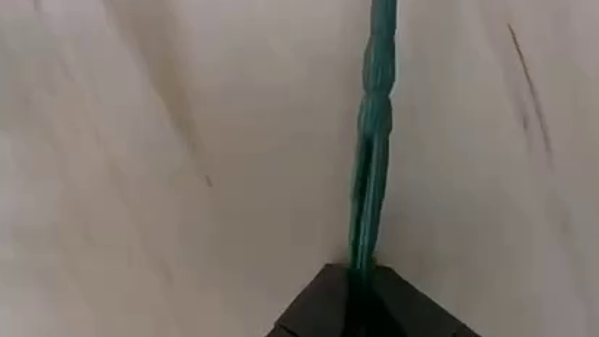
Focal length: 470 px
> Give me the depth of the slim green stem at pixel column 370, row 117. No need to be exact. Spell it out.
eleven centimetres
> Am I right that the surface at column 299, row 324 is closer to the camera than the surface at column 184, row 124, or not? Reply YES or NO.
YES
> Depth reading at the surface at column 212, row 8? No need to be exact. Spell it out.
eleven centimetres
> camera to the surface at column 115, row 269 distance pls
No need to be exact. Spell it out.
eleven centimetres
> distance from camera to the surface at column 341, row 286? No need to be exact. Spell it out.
nine centimetres
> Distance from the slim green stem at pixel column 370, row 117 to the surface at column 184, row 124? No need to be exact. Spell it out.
four centimetres
